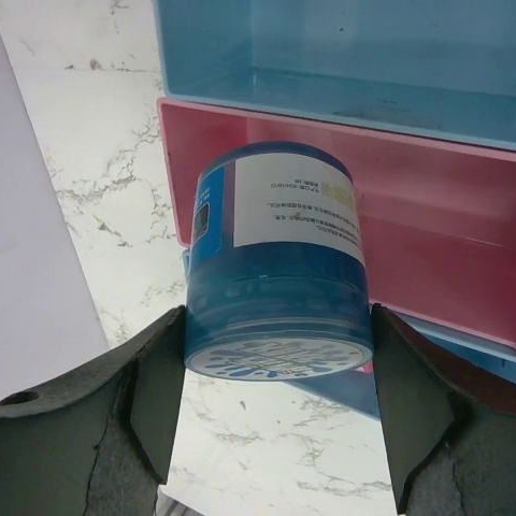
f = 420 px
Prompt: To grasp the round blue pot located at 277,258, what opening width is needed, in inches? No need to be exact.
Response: 2 inches.

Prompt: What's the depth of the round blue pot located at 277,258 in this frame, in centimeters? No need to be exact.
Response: 12 centimeters.

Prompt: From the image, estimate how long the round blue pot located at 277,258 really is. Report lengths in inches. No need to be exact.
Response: 3 inches.

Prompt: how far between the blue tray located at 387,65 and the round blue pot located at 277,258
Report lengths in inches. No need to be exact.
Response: 5 inches.

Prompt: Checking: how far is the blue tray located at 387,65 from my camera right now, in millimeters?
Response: 195 millimeters.

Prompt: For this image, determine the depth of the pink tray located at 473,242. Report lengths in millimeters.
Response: 216 millimeters.

